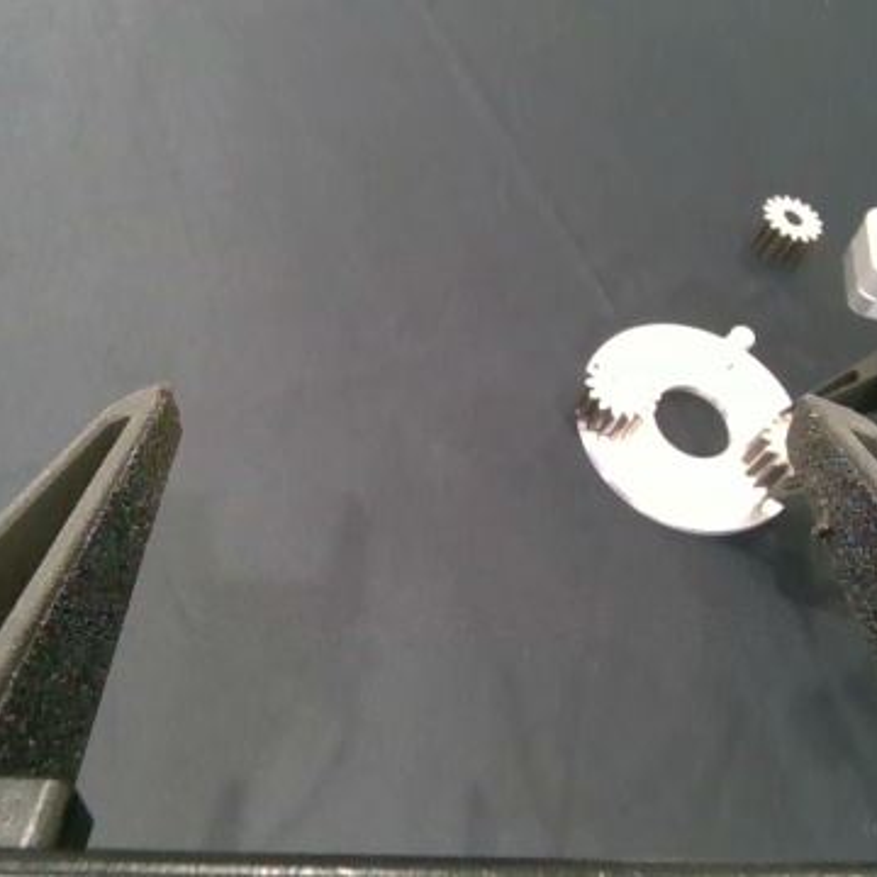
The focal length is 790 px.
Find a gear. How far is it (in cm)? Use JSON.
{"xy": [790, 230], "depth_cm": 54.2}
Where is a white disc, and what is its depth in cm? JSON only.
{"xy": [697, 495], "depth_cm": 44.3}
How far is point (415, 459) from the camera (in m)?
0.433
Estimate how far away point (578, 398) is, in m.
0.470
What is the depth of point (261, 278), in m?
0.479
